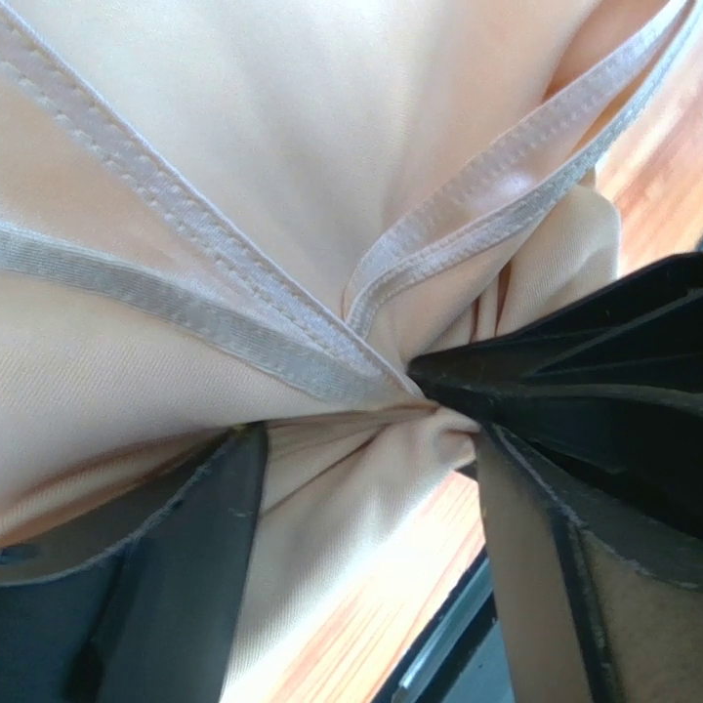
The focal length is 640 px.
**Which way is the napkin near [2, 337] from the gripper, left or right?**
left

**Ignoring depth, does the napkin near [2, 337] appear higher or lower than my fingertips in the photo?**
higher

